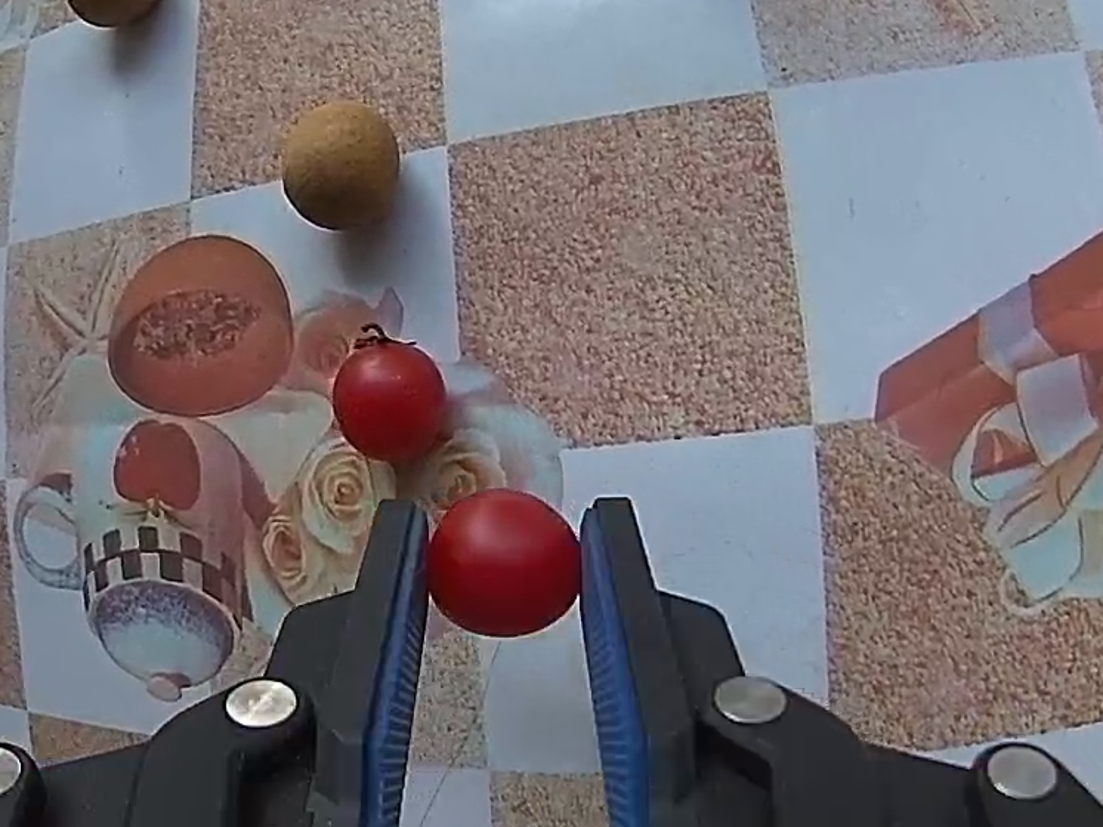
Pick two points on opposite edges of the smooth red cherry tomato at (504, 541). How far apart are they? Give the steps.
Actual size ≈ 2.1 cm
Opposite edges: (504, 488), (504, 638)
Size in pixels = 638 − 488 = 150 px
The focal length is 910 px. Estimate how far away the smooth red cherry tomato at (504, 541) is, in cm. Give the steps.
Depth = focal length × actual size ÷ size in pixels = 910 × 2.1 ÷ 150 = 12.7 cm
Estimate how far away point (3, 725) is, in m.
0.205
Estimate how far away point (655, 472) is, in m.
0.162
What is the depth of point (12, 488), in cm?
21.2
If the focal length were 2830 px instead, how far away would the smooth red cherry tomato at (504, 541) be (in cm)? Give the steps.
Depth = focal length × actual size ÷ size in pixels = 2830 × 2.1 ÷ 150 = 39.6 cm
